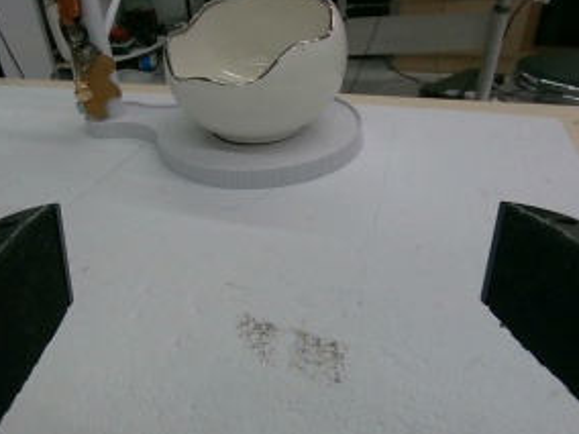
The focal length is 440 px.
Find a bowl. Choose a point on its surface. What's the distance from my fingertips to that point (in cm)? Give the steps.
Where the fingertips would meet: at (263, 236), depth ≈ 11.2 cm
Bowl: at (255, 56), depth ≈ 38.0 cm
Ahead = object depth − fingertip depth = 38.0 − 11.2 = 26.8 cm
Right of the fingertips ≈ 1.5 cm
Down from the fingertips ≈ -13.5 cm
Straight-line distance = √(ahead² + right² + down²) = √(26.8² + 1.5² + (-13.5)²) = 30.0 cm
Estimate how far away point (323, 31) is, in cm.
33.3
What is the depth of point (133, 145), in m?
0.391
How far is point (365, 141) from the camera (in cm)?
35.9
